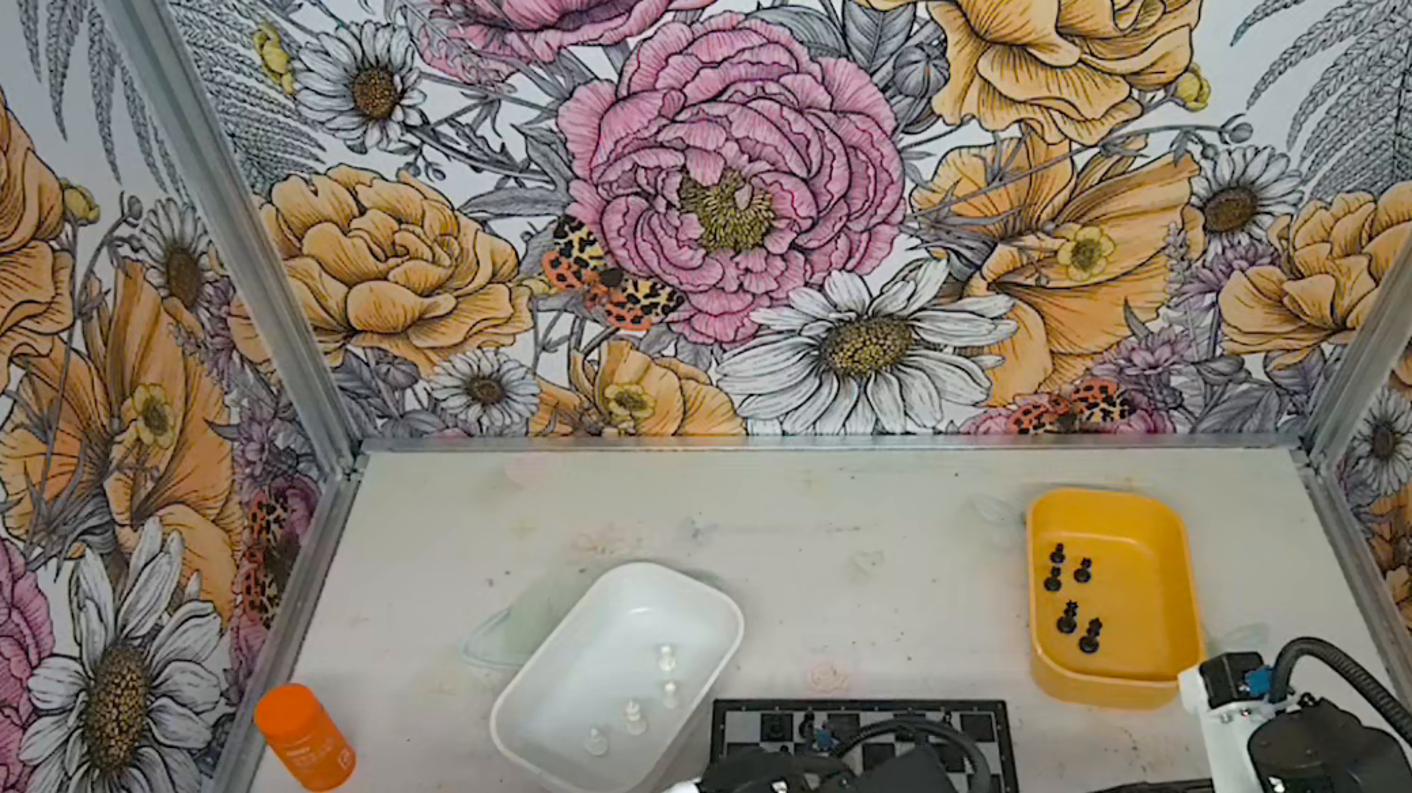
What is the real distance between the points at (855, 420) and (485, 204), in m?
0.49
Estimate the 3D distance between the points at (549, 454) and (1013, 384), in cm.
56.8
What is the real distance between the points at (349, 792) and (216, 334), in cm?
47.4
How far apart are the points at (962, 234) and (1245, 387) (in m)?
0.43
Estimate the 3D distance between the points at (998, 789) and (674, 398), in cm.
59.9
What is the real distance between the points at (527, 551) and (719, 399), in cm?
28.9
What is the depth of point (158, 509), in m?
0.93
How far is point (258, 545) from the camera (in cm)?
111.2
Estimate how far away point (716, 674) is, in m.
0.96
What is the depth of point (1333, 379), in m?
1.23
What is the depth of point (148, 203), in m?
0.92
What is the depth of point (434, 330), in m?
1.17
